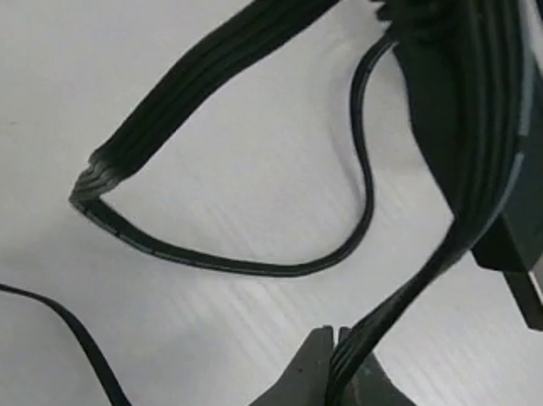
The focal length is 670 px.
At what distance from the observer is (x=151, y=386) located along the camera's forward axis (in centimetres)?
24.3

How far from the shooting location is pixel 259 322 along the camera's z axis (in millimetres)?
254

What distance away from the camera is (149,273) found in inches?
9.83

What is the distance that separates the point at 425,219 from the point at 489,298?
4.4 centimetres

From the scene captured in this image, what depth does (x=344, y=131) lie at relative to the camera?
10.72 inches

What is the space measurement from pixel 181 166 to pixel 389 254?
0.292 ft

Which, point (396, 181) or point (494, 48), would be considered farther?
point (396, 181)

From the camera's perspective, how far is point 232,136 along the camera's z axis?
264mm

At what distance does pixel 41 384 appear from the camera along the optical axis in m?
0.24

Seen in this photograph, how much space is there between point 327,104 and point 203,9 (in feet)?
0.20

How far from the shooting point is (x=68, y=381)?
0.24 m

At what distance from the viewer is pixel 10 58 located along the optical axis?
25.4 cm

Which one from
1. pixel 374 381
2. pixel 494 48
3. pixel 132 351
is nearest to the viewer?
pixel 494 48

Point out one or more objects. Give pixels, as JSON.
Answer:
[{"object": "USB plug", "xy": [542, 215]}]

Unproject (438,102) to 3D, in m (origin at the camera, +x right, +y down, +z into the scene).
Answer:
(0.022, -0.013, 0.087)

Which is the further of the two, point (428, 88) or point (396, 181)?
point (396, 181)

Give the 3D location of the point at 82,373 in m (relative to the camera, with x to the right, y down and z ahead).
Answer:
(-0.067, 0.061, 0.240)
